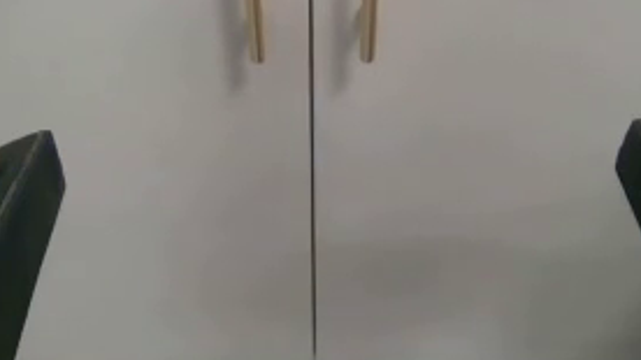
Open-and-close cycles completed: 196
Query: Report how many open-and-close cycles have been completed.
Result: 196 open-and-close cycles have been completed.
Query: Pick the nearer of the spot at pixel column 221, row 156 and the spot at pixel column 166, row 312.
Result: spot at pixel column 221, row 156
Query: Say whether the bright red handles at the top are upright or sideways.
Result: Upright, but gold-toned, not red.
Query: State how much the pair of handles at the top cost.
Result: I can't tell the price of the handles from a photo.
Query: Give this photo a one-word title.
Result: Cupboard
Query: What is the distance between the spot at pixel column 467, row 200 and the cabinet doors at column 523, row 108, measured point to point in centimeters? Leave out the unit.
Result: 11.1
